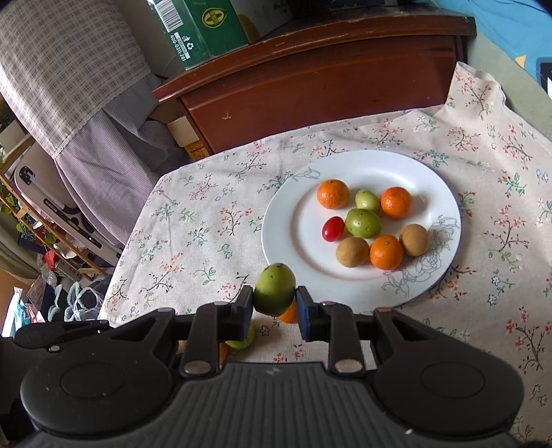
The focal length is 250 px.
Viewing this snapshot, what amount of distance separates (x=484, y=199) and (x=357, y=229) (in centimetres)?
15.9

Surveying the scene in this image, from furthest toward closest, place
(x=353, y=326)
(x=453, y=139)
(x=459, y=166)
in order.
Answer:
(x=453, y=139)
(x=459, y=166)
(x=353, y=326)

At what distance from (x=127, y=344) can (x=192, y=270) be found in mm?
250

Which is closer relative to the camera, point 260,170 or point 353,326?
point 353,326

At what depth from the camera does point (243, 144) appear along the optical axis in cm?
42.2

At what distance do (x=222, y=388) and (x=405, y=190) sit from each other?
23.3 centimetres

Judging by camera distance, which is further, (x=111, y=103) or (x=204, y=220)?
(x=111, y=103)

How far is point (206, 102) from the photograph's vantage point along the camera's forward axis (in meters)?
0.36

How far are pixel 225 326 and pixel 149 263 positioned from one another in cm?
29.2

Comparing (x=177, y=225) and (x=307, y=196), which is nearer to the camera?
(x=307, y=196)

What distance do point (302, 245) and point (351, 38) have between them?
0.864 feet

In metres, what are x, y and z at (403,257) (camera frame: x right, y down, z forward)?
(0.115, 0.023, 0.204)

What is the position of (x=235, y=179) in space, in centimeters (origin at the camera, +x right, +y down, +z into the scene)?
(-5.6, -7.9, 37.9)

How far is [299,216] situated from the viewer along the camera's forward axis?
0.28 m

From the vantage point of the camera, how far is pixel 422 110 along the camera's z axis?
1.002ft

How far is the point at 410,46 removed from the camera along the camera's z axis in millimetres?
238

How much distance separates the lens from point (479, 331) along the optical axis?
14.2 centimetres

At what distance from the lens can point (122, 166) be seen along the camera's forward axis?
21.29 inches

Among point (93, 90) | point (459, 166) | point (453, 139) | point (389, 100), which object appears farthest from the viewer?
point (93, 90)

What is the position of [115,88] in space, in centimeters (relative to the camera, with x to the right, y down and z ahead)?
(-37.1, -34.0, 45.3)

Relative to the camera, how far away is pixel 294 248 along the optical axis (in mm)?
251

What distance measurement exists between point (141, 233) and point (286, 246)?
27.0cm

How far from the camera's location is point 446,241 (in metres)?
0.19
